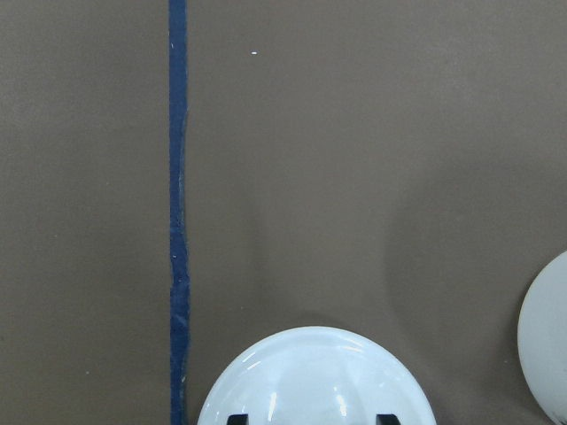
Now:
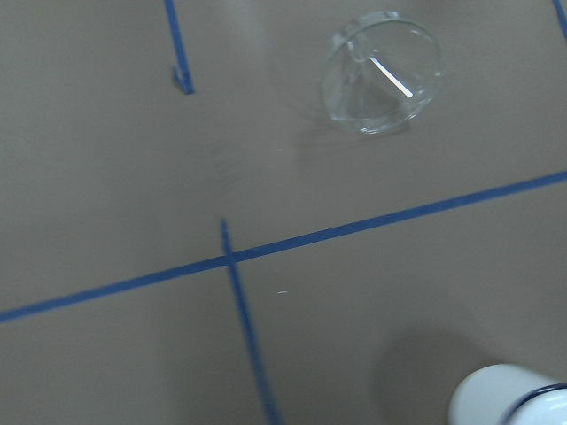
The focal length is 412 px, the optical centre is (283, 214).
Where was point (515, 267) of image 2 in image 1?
out of view
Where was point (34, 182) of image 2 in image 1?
out of view
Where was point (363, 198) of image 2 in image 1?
out of view
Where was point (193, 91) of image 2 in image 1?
out of view
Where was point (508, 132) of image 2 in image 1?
out of view
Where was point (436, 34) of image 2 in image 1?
out of view
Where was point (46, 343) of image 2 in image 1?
out of view
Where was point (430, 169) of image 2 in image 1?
out of view
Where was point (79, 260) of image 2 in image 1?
out of view
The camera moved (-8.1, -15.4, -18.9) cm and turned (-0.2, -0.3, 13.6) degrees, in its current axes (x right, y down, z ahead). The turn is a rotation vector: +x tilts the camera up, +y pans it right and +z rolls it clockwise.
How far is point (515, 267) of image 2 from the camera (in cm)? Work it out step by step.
In image 1: out of view, so can't triangulate
Depth by eye ~ 40.2 cm
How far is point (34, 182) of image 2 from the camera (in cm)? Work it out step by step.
In image 1: out of view, so can't triangulate
Depth by eye ~ 43.2 cm
